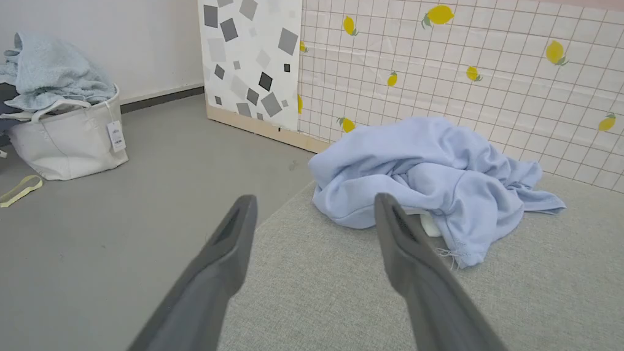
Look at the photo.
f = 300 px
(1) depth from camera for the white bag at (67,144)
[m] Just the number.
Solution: 0.935
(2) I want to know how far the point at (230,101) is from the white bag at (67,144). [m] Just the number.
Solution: 0.637
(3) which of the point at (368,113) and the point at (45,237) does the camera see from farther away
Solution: point at (368,113)
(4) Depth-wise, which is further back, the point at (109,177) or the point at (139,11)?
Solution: point at (139,11)
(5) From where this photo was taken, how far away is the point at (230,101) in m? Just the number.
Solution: 1.358
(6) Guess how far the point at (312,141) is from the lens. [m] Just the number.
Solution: 1.218
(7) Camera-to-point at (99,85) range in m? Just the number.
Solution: 1.009
